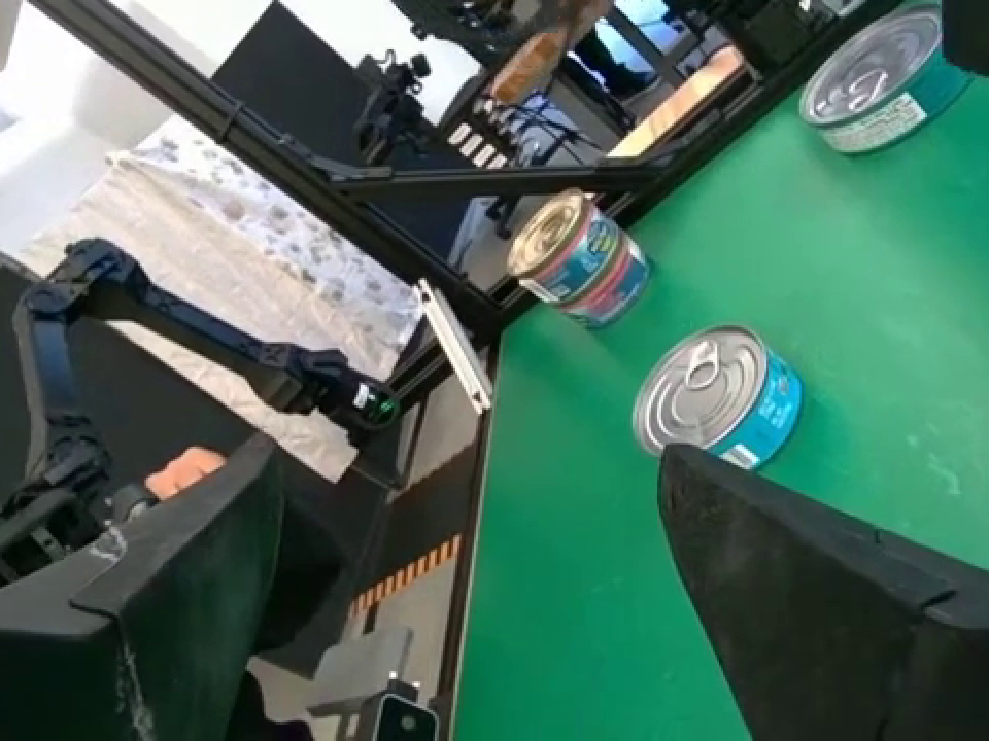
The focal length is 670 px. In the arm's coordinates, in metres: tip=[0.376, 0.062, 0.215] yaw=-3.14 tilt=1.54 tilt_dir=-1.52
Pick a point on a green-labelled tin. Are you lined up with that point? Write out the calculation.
Green-labelled tin: pixel (887, 83)
Going straight down, the gripper lands: below the image
Offset right in the image ≈ 0.206 m
Offset up in the image ≈ 0.322 m
Image right, in the arm's axes = (cos(yaw), sin(yaw)) = (cos(-3.14), sin(-3.14)) = (-1.000, -0.002)
Image up, in the arm's axes = (-sin(yaw), cos(yaw)) = (0.002, -1.000)
Move = offset right × image right + offset up × image up = 0.206 × (-1.000, -0.002) + 0.322 × (0.002, -1.000) = (-0.205, -0.322) m
New position = tip + move = (0.376, 0.062) + (-0.205, -0.322) = (0.171, -0.260) m
Length of the move = √((-0.205)² + (-0.322)²) = 0.382 m
Lined up (within 0.02 m)? 0.382 ≥ 0.02, so no
